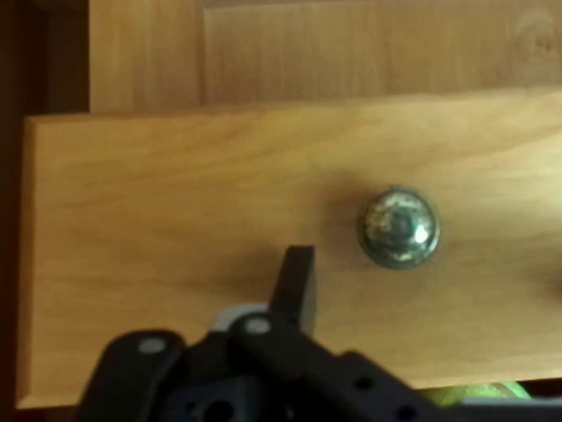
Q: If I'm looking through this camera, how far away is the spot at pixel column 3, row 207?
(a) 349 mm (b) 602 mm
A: a
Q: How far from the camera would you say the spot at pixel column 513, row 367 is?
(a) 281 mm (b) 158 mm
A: b
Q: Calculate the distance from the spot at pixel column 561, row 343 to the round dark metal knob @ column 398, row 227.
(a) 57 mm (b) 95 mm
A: a
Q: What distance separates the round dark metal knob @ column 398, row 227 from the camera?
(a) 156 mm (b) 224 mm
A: a
